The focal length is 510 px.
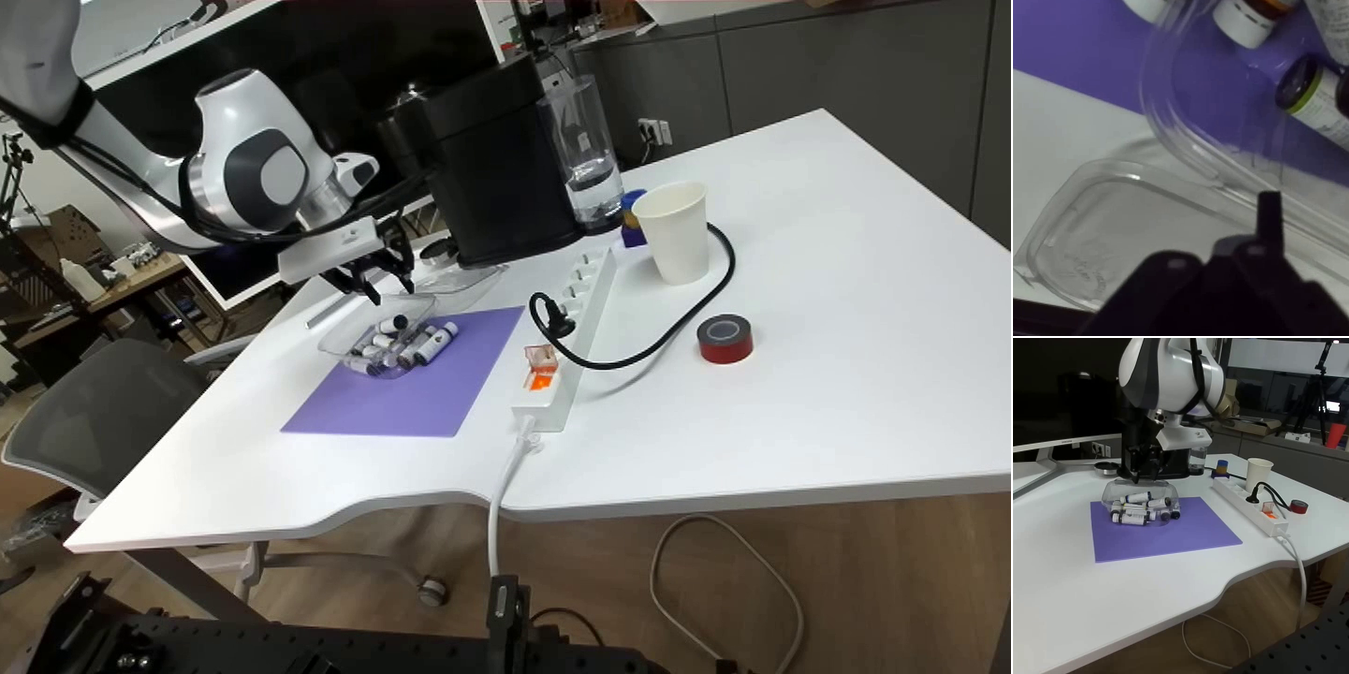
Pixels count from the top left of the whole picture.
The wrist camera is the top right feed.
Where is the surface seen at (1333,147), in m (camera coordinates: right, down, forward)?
(0.071, -0.009, 0.232)

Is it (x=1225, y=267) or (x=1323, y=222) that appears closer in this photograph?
(x=1225, y=267)

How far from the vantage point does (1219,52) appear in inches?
8.29

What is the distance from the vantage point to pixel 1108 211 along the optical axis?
10.84 inches

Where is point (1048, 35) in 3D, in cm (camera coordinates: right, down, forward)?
(-5.2, -5.4, 21.9)

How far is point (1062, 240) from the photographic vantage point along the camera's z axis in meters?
0.293

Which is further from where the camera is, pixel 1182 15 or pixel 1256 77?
pixel 1256 77

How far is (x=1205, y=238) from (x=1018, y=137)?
4.14 inches

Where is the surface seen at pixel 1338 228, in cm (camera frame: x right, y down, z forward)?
(8.1, 3.1, 25.4)

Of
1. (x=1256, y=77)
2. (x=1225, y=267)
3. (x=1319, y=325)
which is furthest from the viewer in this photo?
(x=1256, y=77)

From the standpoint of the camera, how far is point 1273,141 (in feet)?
0.770

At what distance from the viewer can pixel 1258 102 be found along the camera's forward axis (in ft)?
0.730

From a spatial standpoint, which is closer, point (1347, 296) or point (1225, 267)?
point (1225, 267)

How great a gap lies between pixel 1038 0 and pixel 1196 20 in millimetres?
62

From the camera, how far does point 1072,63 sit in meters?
0.226

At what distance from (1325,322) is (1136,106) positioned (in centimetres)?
16.2

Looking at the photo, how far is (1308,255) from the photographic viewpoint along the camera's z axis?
270 millimetres

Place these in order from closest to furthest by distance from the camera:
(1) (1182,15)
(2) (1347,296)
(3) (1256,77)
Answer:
(1) (1182,15) < (3) (1256,77) < (2) (1347,296)

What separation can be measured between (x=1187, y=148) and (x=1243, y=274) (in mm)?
129

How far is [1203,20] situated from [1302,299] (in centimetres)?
13.4

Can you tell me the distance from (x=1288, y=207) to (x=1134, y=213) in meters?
0.081

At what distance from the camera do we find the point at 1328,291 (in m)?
0.286

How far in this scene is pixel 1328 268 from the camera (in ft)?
0.900
